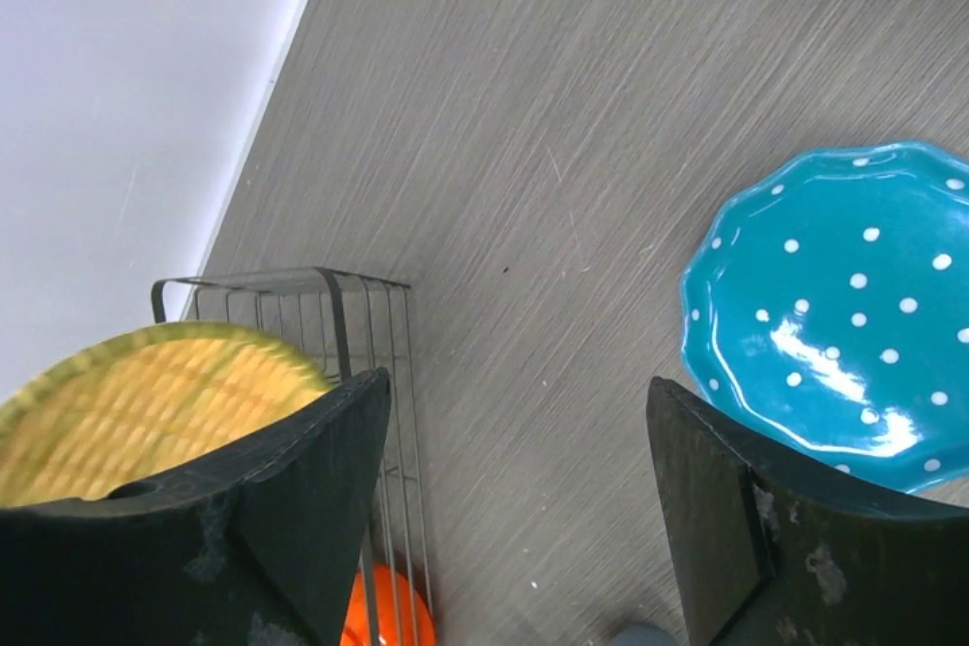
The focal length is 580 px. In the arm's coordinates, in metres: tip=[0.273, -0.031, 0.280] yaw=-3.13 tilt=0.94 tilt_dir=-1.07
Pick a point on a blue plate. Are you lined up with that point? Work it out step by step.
Blue plate: at (884, 281)
Going straight down, the gripper lands at: (744, 321)
Error right in the image ≈ 0.074 m
Error up in the image ≈ 0.025 m
Image right, in the arm's axes = (cos(yaw), sin(yaw)) = (cos(-3.13), sin(-3.13)) = (-1.000, -0.012)
Image up, in the arm's axes = (-sin(yaw), cos(yaw)) = (0.012, -1.000)
Move = error right × image right + error up × image up = 0.074 × (-1.000, -0.012) + 0.025 × (0.012, -1.000) = (-0.074, -0.026) m
Goal = tip + move = (0.273, -0.031) + (-0.074, -0.026) = (0.199, -0.057) m
Length of the move = √((-0.074)² + (-0.026)²) = 0.078 m
Lined up (within 0.02 m)? 0.078 ≥ 0.02, so no
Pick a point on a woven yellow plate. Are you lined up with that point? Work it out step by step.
Woven yellow plate: at (175, 386)
Going straight down, the gripper lands at: (744, 321)
Error right in the image ≈ -0.196 m
Error up in the image ≈ -0.024 m
Image right, in the arm's axes = (cos(yaw), sin(yaw)) = (cos(-3.13), sin(-3.13)) = (-1.000, -0.012)
Image up, in the arm's axes = (-sin(yaw), cos(yaw)) = (0.012, -1.000)
Move = error right × image right + error up × image up = -0.196 × (-1.000, -0.012) + (-0.024) × (0.012, -1.000) = (0.196, 0.026) m
Goal = tip + move = (0.273, -0.031) + (0.196, 0.026) = (0.469, -0.005) m
Length of the move = √(0.196² + 0.026²) = 0.198 m
Lined up (within 0.02 m)? 0.198 ≥ 0.02, so no
